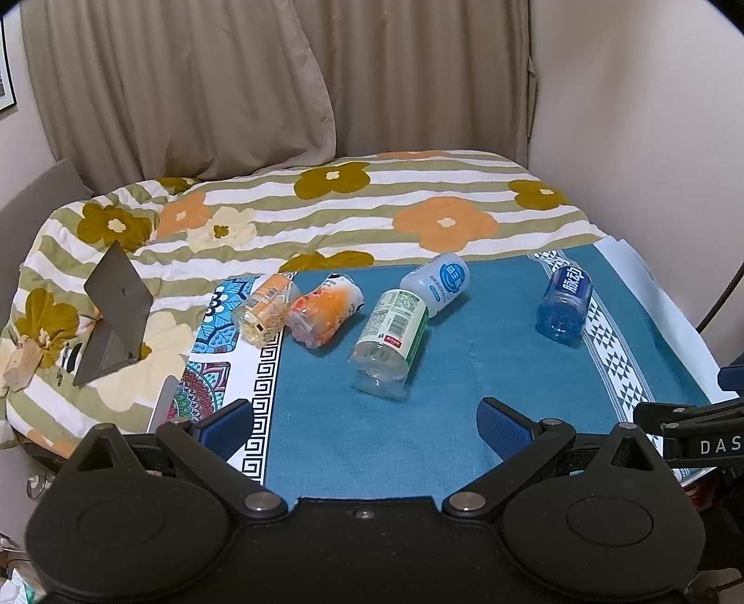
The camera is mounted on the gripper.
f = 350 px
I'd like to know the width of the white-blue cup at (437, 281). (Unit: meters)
0.055 m or so.
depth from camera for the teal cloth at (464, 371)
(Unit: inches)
14.8 in from the camera.
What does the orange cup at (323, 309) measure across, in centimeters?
Probably around 5.4 cm.
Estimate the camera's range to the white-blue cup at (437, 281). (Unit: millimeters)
The camera is 400 mm from the white-blue cup at (437, 281).
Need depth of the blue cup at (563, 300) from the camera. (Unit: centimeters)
It's about 35.7 cm away.
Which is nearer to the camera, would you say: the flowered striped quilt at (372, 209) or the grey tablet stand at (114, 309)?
Looks like the grey tablet stand.
